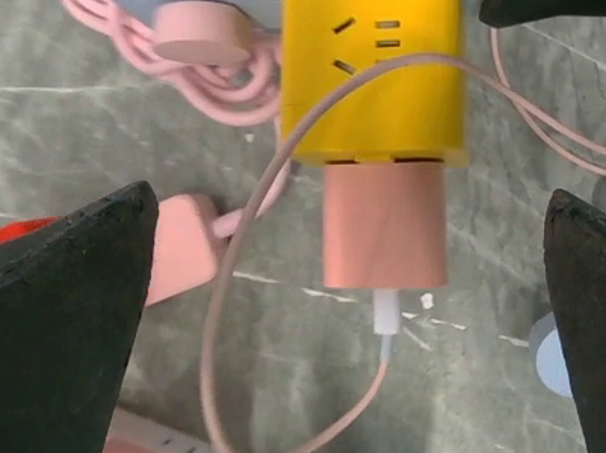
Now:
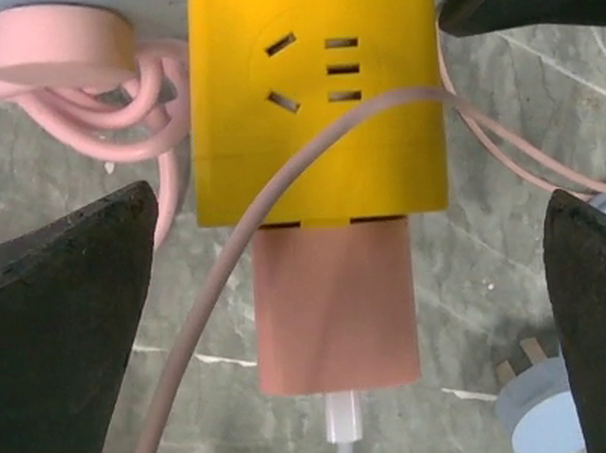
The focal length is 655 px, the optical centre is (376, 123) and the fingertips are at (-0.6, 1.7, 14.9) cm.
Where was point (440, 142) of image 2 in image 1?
[458, 99]
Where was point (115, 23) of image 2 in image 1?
[237, 15]
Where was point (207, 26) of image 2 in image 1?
[294, 13]
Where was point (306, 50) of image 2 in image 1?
[362, 30]
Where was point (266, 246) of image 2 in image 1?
[331, 178]
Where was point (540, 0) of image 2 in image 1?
out of view
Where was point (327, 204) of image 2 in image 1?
[367, 140]
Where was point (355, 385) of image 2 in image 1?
[396, 287]
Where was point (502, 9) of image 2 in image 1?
[520, 3]
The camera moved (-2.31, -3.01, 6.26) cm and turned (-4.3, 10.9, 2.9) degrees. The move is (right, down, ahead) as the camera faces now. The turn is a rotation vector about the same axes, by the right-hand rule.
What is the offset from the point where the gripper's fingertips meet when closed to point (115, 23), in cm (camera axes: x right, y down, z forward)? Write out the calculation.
In image 1: (237, 15)
Lens distortion: small
Corrected for the turn = (237, 15) rotated by (4.3, -10.9, -2.9) degrees = (89, -34)
Parallax in y = -34 - 23 = -57 px
Pixels from centre = -34 - 123 = -157 px
Depth = (focal length * move down - pixels from centre * move ahead) / parallax = (655 * (-3.01) - (-157) * 6.26) / (-57) = (-1971.55 - (-982.82)) / (-57) = -988.73 / (-57) = 17.3 cm
Right of the camera = (x - centre x) * depth / focal length = (115 - 376) * 17.3 / 655 = -6.9 cm
Down from the camera = (y - centre y) * depth / focal length = (23 - 123) * 17.3 / 655 = -2.6 cm
From the fingertips = (right, down, depth) - fingertips = (-6.9, -2.6, 17.3) - (-0.6, 1.7, 14.9) = (-6.3, -4.3, 2.4) cm
Would the fingertips close on that exact spot? no
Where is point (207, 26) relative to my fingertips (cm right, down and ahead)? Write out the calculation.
In image 1: (294, 13)
Lens distortion: small
Corrected for the turn = (294, 13) rotated by (4.3, -10.9, -2.9) degrees = (153, -37)
Parallax in y = -37 - 26 = -63 px
Pixels from centre = -37 - 123 = -160 px
Depth = (focal length * move down - pixels from centre * move ahead) / parallax = (655 * (-3.01) - (-160) * 6.26) / (-63) = (-1971.55 - (-1001.6)) / (-63) = -969.95 / (-63) = 15.4 cm
Right of the camera = (x - centre x) * depth / focal length = (207 - 376) * 15.4 / 655 = -4.0 cm
Down from the camera = (y - centre y) * depth / focal length = (26 - 123) * 15.4 / 655 = -2.3 cm
From the fingertips = (right, down, depth) - fingertips = (-4.0, -2.3, 15.4) - (-0.6, 1.7, 14.9) = (-3.4, -4.0, 0.5) cm
Would the fingertips close on that exact spot? no
